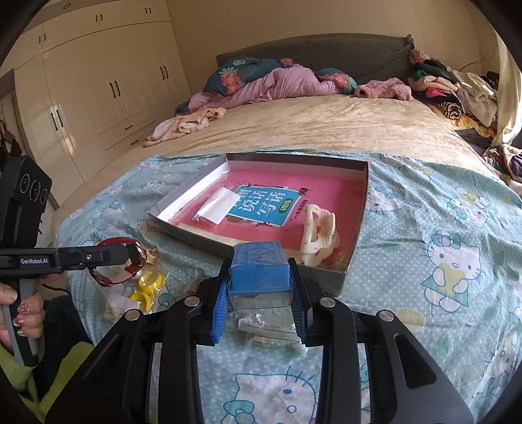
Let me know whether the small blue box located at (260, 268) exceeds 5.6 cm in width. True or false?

false

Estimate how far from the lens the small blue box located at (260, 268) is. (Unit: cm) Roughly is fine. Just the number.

10

